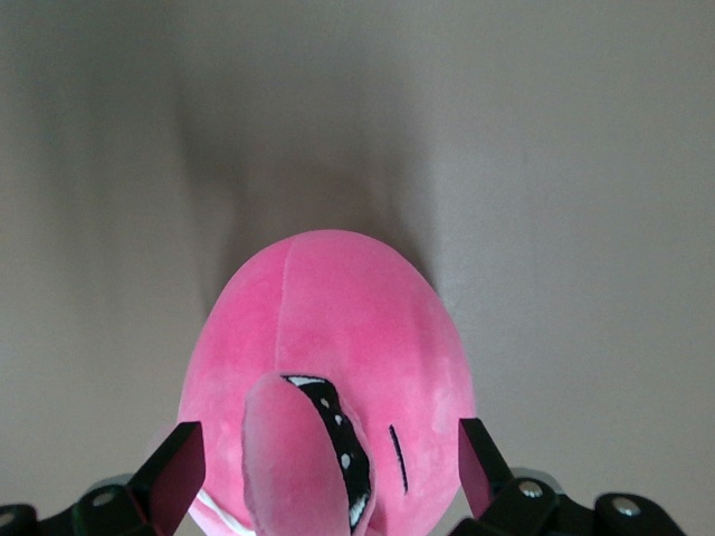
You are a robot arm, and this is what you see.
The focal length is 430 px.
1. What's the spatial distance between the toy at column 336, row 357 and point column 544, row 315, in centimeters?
17.7 cm
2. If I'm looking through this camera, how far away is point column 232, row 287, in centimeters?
20.5 cm
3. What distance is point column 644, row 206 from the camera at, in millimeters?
273 mm
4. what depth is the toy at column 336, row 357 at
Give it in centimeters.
17.2 cm
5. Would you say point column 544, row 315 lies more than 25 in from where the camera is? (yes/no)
No
